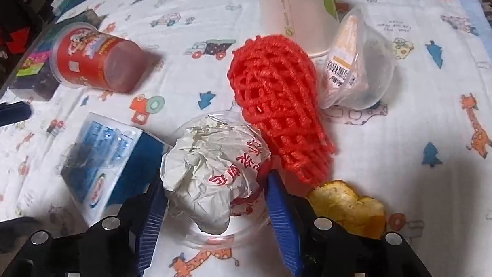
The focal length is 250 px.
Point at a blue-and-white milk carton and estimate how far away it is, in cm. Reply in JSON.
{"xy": [109, 163], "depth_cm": 13.2}
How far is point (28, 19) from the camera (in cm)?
115.8
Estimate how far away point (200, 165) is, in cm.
10.4
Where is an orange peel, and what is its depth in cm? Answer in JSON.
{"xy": [348, 207], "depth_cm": 10.8}
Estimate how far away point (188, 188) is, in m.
0.103
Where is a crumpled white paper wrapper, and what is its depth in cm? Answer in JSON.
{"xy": [214, 171], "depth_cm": 10.2}
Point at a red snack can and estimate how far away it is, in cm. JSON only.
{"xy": [97, 60], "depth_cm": 23.1}
